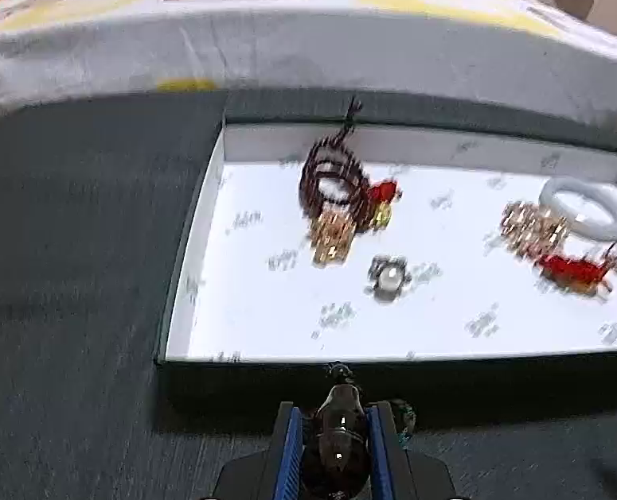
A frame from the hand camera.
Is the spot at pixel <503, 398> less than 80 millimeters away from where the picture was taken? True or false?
False
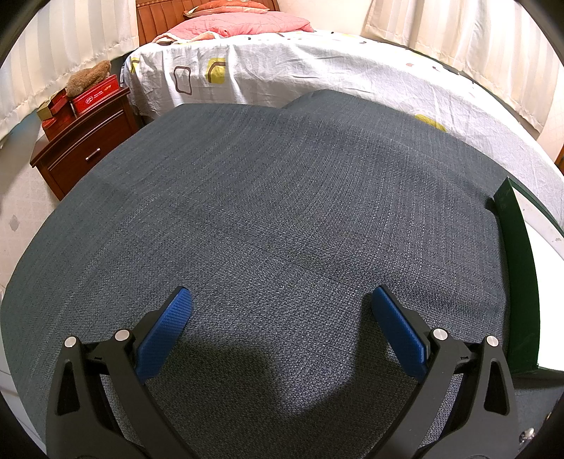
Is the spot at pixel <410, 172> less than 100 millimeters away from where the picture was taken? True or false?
False
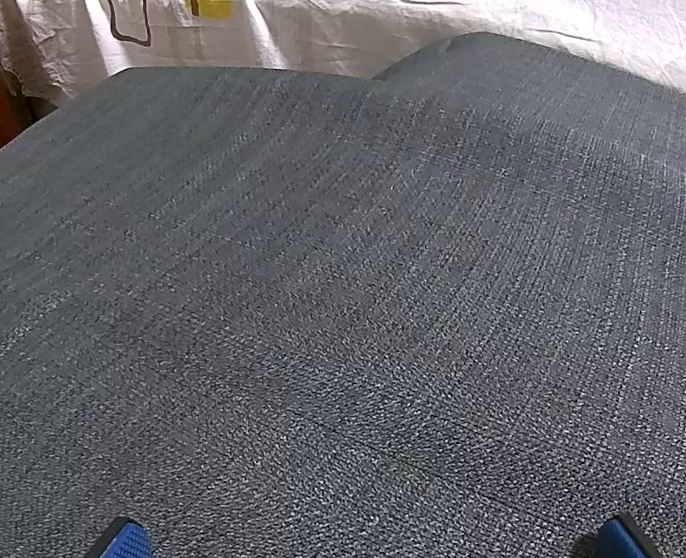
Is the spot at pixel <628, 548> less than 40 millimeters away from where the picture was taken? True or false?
False
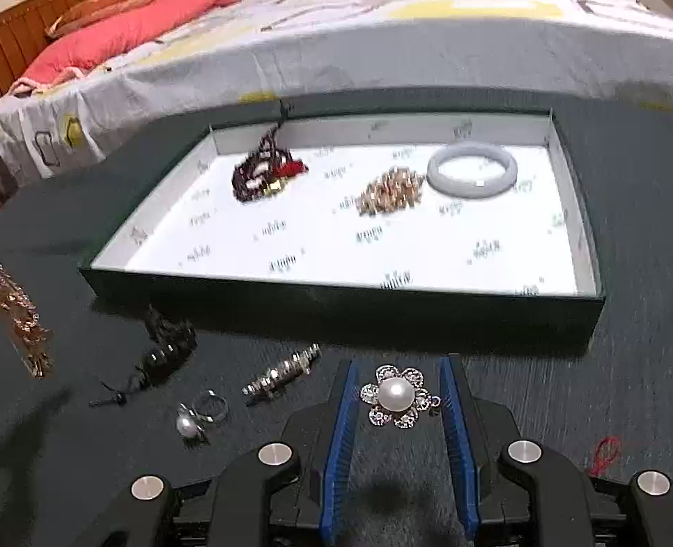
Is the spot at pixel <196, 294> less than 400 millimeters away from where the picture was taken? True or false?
True
